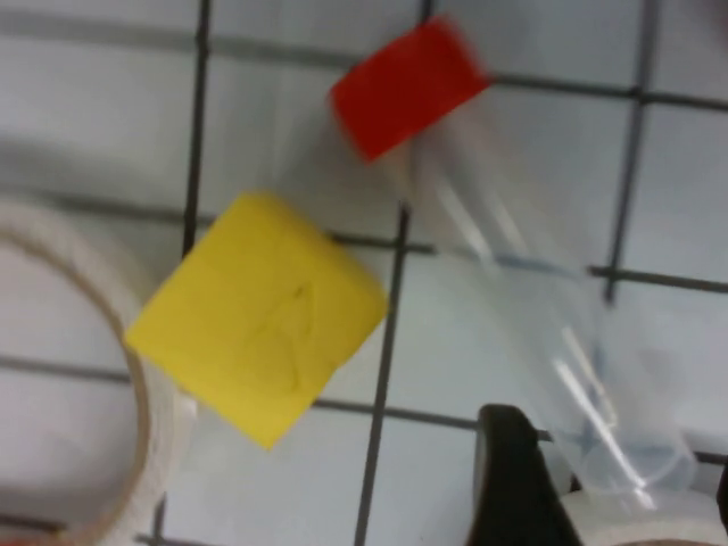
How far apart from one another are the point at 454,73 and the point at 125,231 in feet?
0.28

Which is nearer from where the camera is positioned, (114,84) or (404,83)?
(404,83)

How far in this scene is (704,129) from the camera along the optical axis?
166 mm

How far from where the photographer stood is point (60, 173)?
0.17m

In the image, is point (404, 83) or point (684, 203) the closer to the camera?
point (404, 83)

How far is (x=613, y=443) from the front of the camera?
0.552 feet

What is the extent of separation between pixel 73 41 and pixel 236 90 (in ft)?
0.13

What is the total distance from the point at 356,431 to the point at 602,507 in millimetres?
60

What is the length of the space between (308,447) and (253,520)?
0.075ft

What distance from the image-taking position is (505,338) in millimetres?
169

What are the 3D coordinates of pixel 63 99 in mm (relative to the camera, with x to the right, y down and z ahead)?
(-72, -43, 165)

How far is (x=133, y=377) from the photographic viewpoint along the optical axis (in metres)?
0.15

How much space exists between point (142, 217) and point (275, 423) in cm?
6.5

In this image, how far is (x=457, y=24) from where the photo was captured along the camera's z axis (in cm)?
16.4

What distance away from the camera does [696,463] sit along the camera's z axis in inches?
6.76

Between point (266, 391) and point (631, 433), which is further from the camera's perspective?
point (631, 433)

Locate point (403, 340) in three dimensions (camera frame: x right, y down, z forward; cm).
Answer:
(0.9, 1.5, 16.9)

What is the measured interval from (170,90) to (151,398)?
0.07 meters

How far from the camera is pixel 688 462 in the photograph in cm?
16.8

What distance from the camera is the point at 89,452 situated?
17.1 cm

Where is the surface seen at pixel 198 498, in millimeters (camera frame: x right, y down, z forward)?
(-42, 54, 172)
